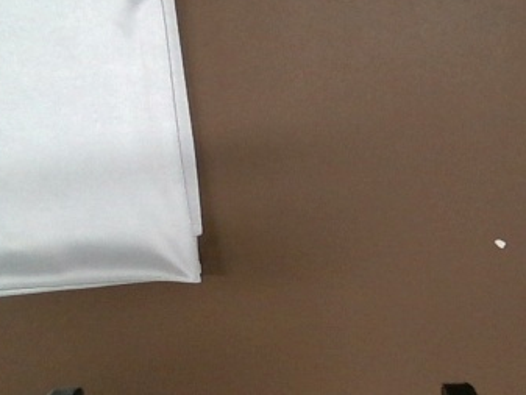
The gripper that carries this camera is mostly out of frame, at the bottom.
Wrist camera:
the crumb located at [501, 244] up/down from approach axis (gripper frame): down: 5.3 cm
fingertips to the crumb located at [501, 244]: 44.2 cm
